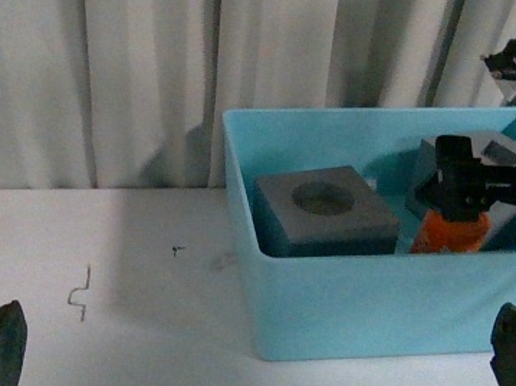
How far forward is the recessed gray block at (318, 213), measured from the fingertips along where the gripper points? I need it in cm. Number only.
30.9

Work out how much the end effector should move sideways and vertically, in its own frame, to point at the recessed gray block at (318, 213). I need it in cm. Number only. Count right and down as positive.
[9.0, 17.6]

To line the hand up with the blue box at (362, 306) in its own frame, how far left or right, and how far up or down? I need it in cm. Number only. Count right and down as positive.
[10.6, 19.5]

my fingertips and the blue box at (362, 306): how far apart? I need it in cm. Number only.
31.3

